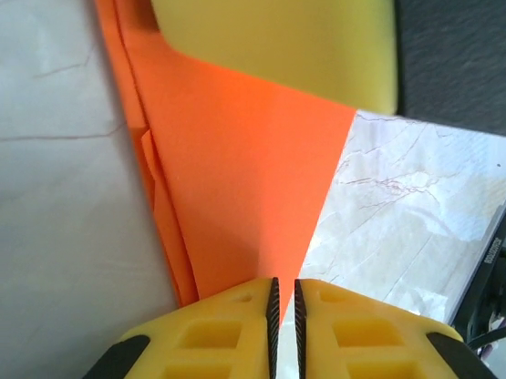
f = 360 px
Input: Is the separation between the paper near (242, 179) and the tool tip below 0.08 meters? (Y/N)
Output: Y.
